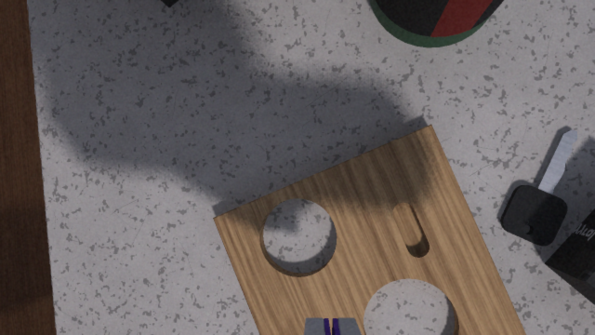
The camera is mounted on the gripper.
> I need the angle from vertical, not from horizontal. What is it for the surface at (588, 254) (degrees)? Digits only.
0
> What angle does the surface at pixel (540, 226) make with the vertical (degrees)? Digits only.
90
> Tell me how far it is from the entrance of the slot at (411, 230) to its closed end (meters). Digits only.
0.007
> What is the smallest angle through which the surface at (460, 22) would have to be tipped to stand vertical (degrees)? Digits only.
0
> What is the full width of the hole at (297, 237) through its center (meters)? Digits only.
0.034
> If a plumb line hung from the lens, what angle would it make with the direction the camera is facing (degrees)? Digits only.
8
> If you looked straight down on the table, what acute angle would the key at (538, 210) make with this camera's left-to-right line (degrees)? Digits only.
66
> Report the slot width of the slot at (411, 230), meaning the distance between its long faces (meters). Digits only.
0.009
